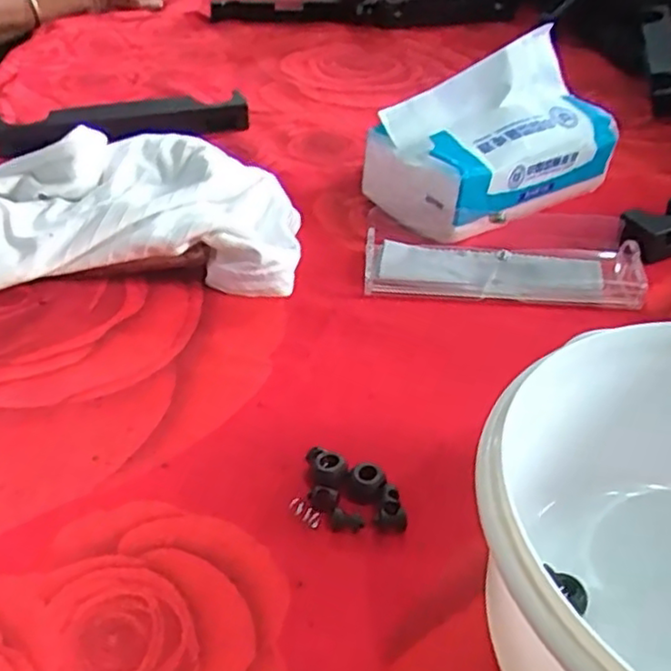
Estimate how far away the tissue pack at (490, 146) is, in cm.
47.1
